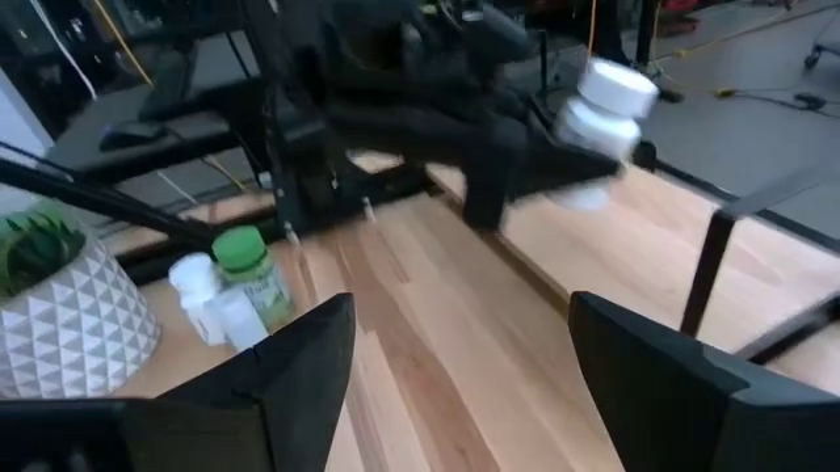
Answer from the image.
The white pot located at x=71, y=328 appears at a camera distance of 35.7 centimeters.
Lining my fingers up with the white pot located at x=71, y=328 takes a sideways move of 31.5 centimeters to the left.
